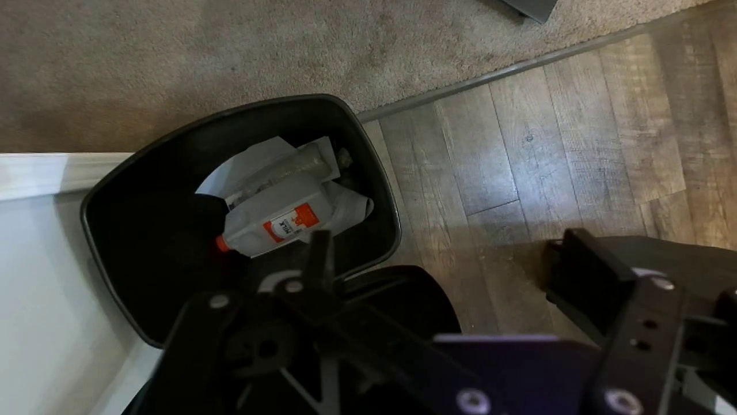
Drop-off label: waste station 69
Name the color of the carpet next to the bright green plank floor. Beige-gray; the planks are brown-gray, not green.
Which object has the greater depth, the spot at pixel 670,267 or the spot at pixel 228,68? My answer is the spot at pixel 228,68.
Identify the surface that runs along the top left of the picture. It is a carpeted floor.
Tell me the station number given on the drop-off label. The drop-off label gives station number 69.
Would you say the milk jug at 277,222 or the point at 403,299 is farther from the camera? The milk jug is the more distant one.
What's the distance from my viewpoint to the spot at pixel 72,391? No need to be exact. That's 54 centimetres.
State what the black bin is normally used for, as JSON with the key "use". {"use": "holding trash"}
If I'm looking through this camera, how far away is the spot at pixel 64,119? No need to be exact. Roughly 108 centimetres from the viewpoint.
